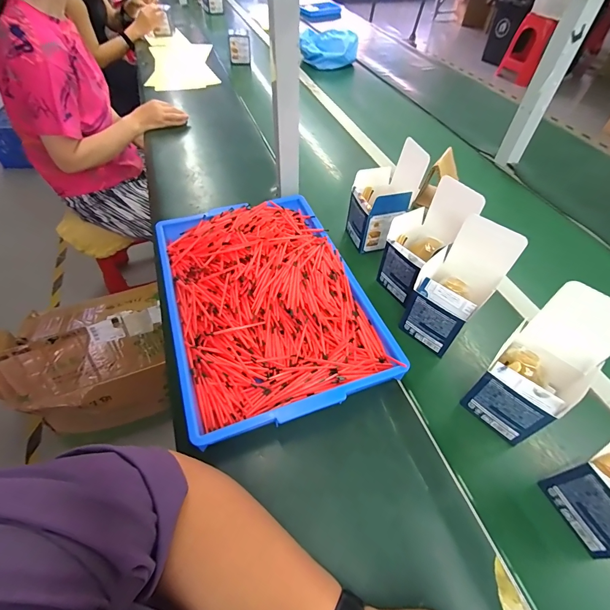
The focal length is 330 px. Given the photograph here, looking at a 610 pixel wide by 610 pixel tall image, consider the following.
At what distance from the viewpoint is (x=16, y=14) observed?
75.3 centimetres

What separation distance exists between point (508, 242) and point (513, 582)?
37.2 cm

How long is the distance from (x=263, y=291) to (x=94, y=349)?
2.049ft

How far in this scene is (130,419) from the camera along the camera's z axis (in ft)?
2.957

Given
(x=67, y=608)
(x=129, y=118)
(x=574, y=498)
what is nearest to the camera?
(x=67, y=608)

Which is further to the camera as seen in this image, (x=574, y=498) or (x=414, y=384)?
(x=414, y=384)

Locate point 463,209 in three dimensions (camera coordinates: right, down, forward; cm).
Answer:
(23.3, -14.1, 48.9)

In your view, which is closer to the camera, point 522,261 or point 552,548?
point 552,548

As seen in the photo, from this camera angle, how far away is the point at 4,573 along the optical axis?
156 millimetres

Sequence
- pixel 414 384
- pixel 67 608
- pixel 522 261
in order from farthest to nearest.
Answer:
pixel 522 261, pixel 414 384, pixel 67 608

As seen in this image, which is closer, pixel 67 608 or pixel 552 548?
pixel 67 608

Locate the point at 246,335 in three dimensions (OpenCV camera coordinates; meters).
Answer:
(-0.084, 0.043, 0.476)

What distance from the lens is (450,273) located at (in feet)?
1.639

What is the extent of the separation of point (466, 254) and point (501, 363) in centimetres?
15.8

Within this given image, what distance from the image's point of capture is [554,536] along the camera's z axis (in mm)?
386

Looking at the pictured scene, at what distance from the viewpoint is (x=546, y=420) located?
370mm

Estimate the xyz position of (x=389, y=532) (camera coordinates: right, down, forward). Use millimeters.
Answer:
(97, 261, 382)

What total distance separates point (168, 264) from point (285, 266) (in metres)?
0.199

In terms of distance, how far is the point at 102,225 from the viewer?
1104 mm

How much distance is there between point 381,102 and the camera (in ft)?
4.089

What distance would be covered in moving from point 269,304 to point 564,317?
371mm

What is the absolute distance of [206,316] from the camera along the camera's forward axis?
0.482m

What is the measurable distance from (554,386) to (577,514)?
0.459 ft
